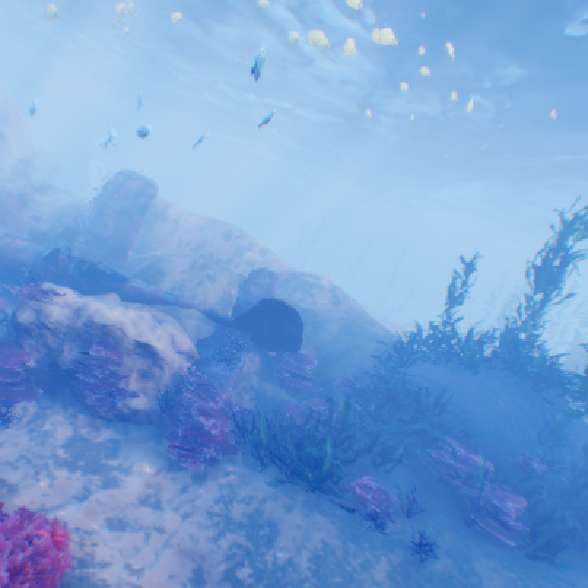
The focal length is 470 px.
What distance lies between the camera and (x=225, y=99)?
41.8 m

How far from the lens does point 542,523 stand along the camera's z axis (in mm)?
8635

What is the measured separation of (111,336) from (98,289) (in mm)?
3122

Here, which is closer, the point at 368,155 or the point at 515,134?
the point at 515,134

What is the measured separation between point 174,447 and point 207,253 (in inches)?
417

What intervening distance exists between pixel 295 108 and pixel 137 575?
118 feet

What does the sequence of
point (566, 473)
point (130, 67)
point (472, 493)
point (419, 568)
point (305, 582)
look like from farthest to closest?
point (130, 67) > point (566, 473) > point (472, 493) > point (419, 568) > point (305, 582)

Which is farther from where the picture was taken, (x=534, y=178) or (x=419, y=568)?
(x=534, y=178)

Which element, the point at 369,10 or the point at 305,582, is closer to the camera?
the point at 305,582

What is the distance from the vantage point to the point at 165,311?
12265 millimetres

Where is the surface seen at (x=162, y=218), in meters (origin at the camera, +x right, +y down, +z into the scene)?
(-5.64, -3.07, 19.77)

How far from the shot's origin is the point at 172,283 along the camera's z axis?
12.8 m

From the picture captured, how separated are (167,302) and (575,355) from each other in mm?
19002

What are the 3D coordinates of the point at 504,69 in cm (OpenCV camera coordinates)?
(832, -887, 2161)

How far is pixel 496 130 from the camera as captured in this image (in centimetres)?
2848

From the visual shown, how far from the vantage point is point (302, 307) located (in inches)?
608

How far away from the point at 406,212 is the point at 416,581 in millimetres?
66061

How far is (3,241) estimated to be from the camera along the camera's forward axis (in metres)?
12.9

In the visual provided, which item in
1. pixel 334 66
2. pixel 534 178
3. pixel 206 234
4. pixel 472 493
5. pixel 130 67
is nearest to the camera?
pixel 472 493

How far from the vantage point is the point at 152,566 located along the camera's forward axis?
6.40 metres

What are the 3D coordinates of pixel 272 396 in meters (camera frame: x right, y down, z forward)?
(-0.61, 2.69, 11.82)

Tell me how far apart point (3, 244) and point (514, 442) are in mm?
14233

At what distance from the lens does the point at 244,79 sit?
113ft
